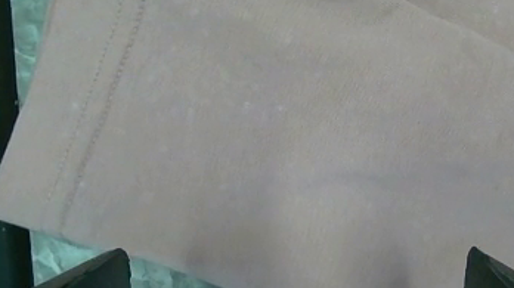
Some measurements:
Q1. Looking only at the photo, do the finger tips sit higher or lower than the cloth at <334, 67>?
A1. Lower.

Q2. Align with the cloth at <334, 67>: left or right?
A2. Right.

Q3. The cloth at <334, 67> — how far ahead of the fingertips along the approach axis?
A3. 7.4 cm.

